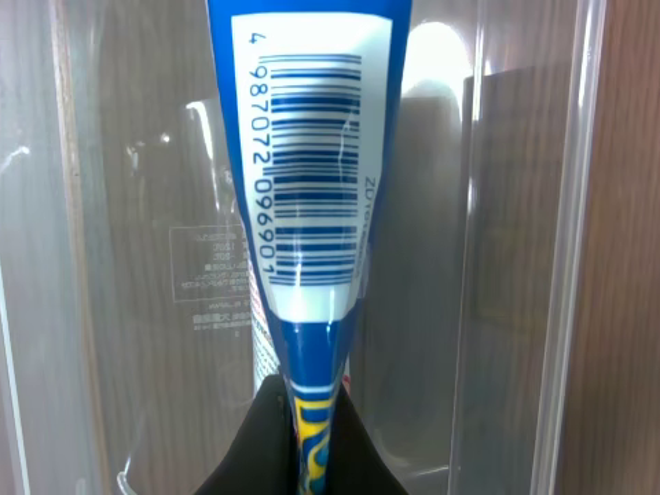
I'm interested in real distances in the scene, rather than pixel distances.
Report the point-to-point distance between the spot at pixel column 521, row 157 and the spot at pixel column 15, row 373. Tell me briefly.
About 23.5 cm, straight-line.
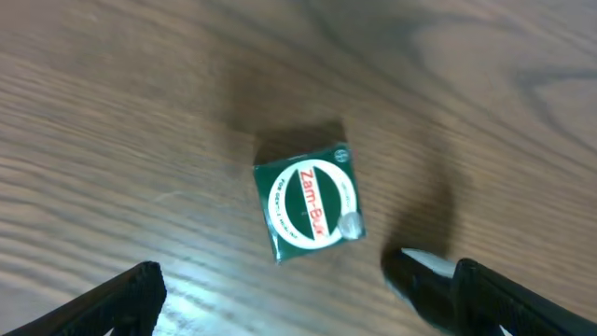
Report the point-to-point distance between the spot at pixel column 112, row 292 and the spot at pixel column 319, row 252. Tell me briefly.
About 16.2 cm, straight-line.
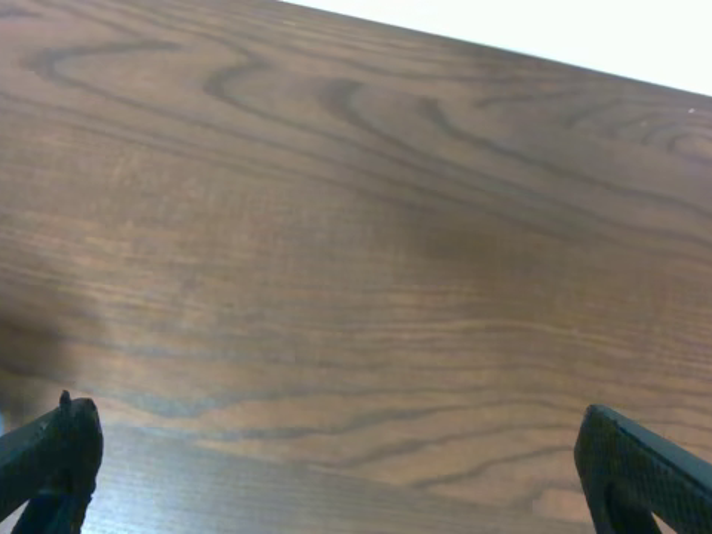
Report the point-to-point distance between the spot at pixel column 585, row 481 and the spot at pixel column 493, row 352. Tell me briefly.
About 25.2 cm, straight-line.
